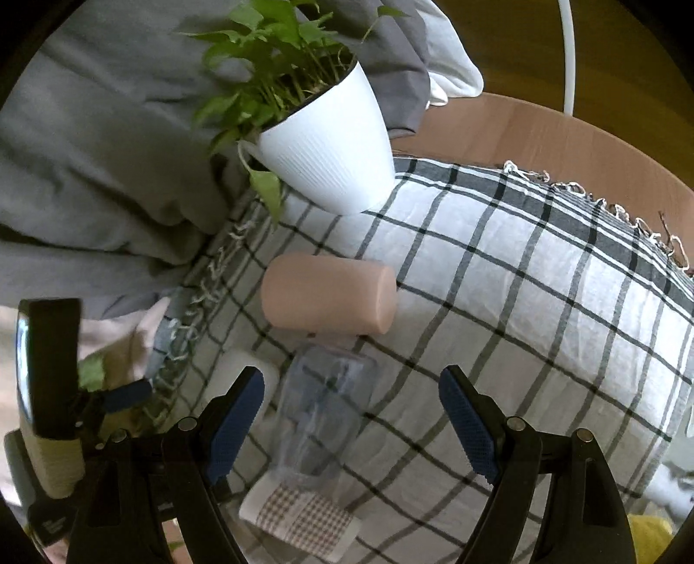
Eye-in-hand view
- distance camera to the surface at (417, 295) (cm): 24
- the surface at (549, 277) distance from viewpoint (cm): 19
- straight-line distance the surface at (549, 277) to the surface at (146, 191) (cm): 41
- depth at the surface at (412, 184) (cm): 28
- the surface at (146, 191) depth (cm): 21
- the surface at (312, 484) observed depth (cm): 18
- the surface at (550, 234) z-depth (cm): 19
